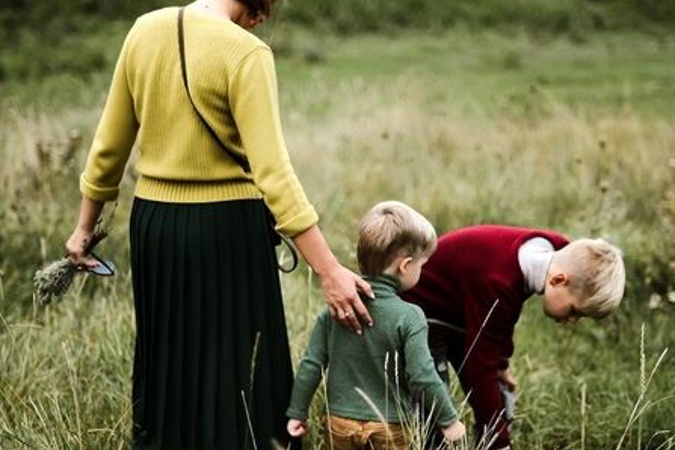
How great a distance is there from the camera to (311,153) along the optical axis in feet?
24.7

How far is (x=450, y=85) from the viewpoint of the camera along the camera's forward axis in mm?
11564

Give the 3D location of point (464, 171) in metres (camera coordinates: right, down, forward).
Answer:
(0.96, -0.40, 7.29)

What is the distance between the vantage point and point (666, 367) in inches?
172

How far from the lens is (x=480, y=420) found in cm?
303

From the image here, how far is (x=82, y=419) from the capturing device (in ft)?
11.1

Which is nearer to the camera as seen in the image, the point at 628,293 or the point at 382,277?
the point at 382,277

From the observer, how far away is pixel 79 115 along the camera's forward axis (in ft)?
29.4

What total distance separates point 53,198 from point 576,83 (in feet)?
24.2

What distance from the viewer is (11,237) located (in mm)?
5316

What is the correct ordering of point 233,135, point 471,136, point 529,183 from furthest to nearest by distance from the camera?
point 471,136 > point 529,183 > point 233,135

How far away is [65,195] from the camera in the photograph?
6186mm

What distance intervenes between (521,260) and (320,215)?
3.18 metres

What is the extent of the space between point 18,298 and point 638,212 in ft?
12.7

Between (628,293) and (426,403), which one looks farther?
(628,293)

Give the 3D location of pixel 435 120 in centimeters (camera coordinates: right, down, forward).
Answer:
(88, -94, 869)

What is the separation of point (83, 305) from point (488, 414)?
7.57 feet

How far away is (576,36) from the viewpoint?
15.2m

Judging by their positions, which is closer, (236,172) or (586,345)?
(236,172)

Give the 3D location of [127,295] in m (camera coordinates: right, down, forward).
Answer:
(-1.04, 0.35, 4.82)

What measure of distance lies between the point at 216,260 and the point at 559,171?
4799 mm

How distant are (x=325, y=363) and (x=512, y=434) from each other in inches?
48.0

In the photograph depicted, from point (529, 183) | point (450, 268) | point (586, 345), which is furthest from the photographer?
point (529, 183)
